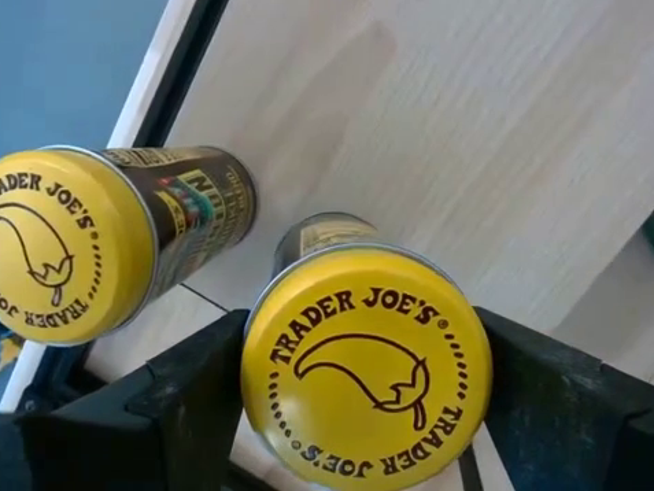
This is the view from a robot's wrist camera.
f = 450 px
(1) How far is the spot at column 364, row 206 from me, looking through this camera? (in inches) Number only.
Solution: 7.7
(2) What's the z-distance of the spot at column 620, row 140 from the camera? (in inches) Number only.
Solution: 7.0
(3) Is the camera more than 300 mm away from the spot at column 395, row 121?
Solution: No
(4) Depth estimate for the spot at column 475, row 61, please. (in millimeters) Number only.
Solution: 178
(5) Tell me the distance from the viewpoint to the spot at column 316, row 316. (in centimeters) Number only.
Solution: 8.2
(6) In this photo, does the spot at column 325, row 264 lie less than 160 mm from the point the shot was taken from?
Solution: Yes
